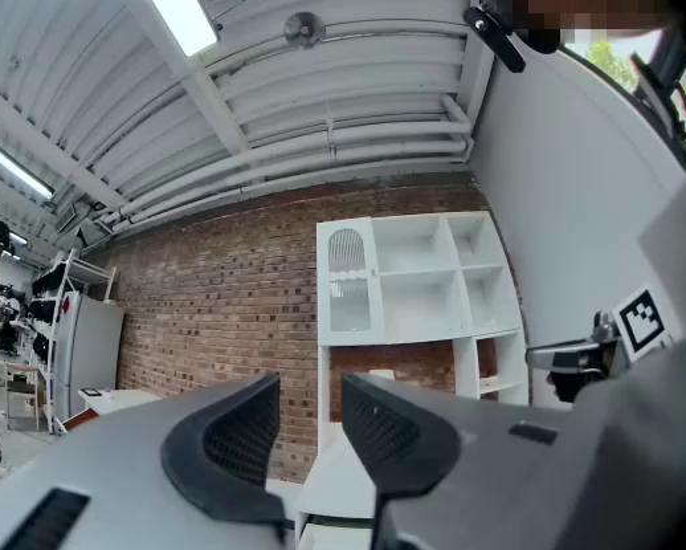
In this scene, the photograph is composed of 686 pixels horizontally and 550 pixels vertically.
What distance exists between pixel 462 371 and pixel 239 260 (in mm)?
1648

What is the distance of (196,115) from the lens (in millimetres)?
1104

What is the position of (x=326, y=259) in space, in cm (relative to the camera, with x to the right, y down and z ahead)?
(-8.3, -8.2, 101.5)

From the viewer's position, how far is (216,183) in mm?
1402

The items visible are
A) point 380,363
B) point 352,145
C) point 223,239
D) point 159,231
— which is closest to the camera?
point 380,363

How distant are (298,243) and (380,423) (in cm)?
143.9

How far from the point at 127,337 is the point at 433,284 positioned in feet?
9.12

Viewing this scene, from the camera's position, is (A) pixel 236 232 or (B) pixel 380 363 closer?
(B) pixel 380 363

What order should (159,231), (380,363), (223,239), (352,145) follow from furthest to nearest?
(159,231)
(223,239)
(352,145)
(380,363)

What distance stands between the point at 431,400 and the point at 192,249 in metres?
2.08

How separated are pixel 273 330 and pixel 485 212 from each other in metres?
1.49

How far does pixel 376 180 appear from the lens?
1.59 metres

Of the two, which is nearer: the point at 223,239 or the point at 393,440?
the point at 393,440

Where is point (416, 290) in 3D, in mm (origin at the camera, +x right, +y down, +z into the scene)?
(438, 94, 1182)

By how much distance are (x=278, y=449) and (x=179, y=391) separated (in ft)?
2.98

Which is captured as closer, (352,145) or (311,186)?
(352,145)

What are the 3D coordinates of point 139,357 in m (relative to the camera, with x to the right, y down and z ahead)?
(-1.871, 0.803, 1.210)

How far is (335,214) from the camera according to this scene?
1.50 metres

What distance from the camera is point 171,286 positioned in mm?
1429

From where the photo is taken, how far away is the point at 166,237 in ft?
5.41

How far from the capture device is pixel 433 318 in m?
1.12

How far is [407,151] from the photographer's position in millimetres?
1312

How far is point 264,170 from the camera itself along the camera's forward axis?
1366 mm
